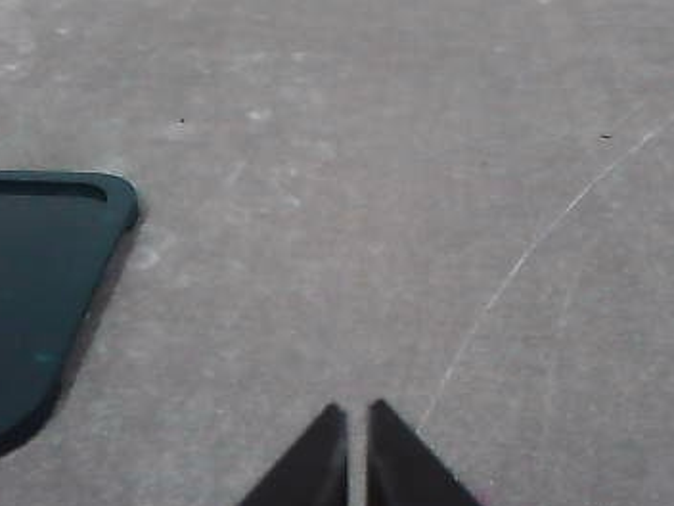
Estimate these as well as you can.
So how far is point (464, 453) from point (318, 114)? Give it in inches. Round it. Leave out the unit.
10
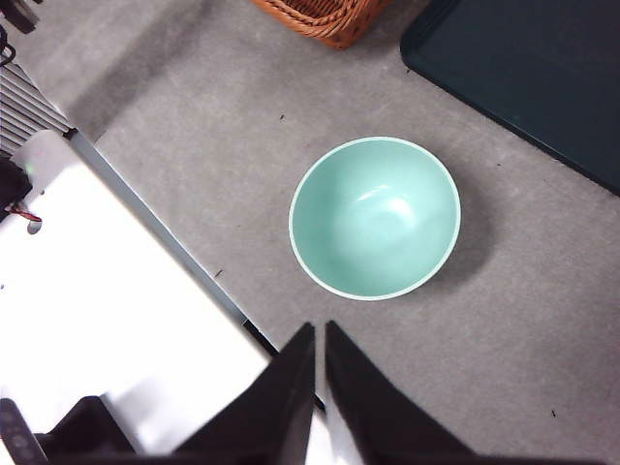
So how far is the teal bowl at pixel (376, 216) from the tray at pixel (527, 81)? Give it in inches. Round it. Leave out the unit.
6
